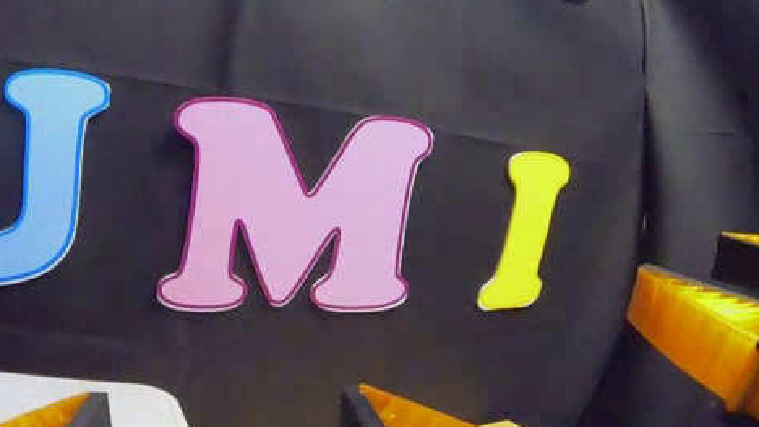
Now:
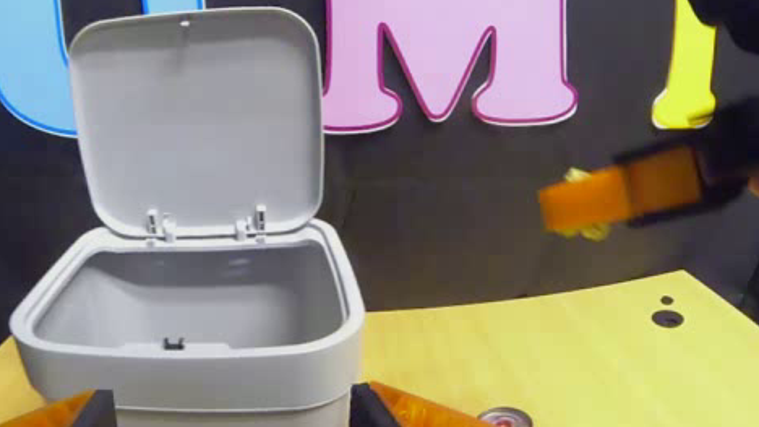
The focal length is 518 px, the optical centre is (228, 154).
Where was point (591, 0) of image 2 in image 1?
[433, 204]
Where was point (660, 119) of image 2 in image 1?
[485, 302]
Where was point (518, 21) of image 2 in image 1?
[362, 224]
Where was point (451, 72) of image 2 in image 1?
[295, 265]
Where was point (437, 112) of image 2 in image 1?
[277, 298]
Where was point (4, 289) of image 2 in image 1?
out of view
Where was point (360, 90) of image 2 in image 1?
[211, 275]
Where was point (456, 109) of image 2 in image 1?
[295, 296]
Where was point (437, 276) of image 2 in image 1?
out of view
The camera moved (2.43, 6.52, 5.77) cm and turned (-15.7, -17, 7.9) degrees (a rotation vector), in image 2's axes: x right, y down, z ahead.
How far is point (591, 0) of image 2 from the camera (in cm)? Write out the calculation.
Match in image 1: (433, 204)
Lens distortion: too large to triangulate
Depth by eye ≈ 50.9 cm
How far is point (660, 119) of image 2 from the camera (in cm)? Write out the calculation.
Match in image 1: (485, 302)
Lens distortion: too large to triangulate
Depth by eye ≈ 55.0 cm
